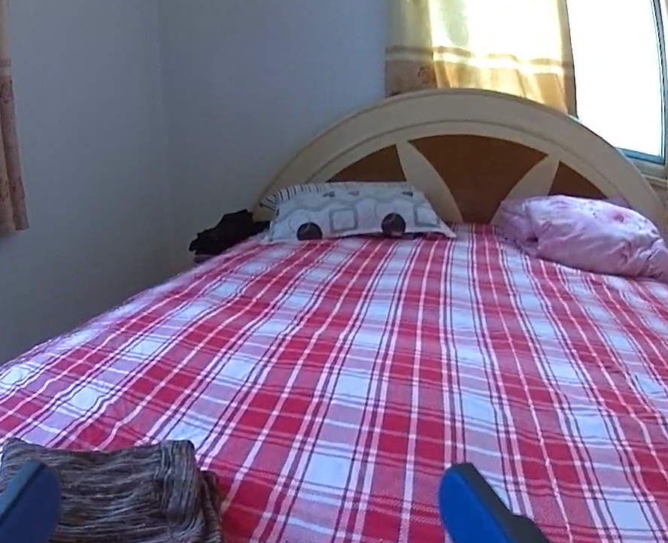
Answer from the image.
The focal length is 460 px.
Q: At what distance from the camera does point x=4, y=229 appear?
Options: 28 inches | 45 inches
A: 45 inches
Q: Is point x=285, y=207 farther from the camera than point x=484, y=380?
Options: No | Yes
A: Yes
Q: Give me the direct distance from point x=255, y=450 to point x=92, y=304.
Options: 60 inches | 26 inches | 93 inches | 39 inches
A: 60 inches
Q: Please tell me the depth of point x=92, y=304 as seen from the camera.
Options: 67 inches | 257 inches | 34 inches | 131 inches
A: 67 inches
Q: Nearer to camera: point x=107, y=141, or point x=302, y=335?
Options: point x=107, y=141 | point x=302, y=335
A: point x=302, y=335
